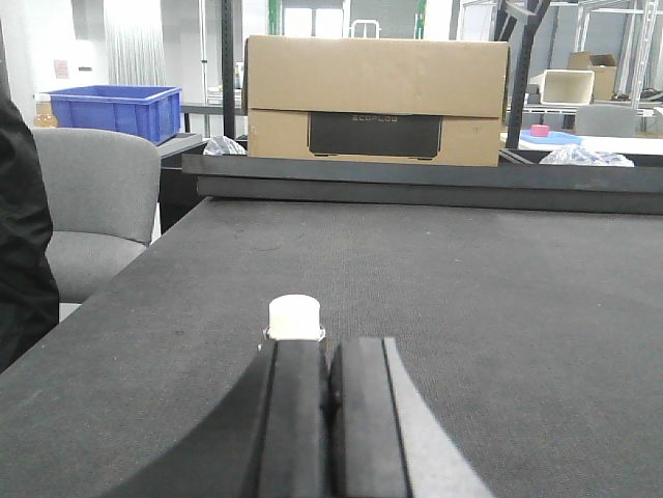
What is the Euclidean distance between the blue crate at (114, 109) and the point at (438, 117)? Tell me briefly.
As the crow flies, the blue crate at (114, 109) to the point at (438, 117) is 1.086 metres.
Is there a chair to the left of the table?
Yes, a grey one.
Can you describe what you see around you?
I'm looking across a dark grey work surface with a small white cylindrical object just beyond my gripper's fingers. Behind it is a raised dark ledge with a large cardboard box on it, and a grey chair with something black in front of it is on the left. The background looks like a bright workspace with a blue crate, racks and other boxes.
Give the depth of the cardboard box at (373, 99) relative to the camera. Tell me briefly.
Seen from the camera, the cardboard box at (373, 99) lies at a depth of 0.992 metres.
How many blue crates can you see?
One
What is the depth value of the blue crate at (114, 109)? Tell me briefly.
From where the picture was taken, the blue crate at (114, 109) is about 1.610 metres away.
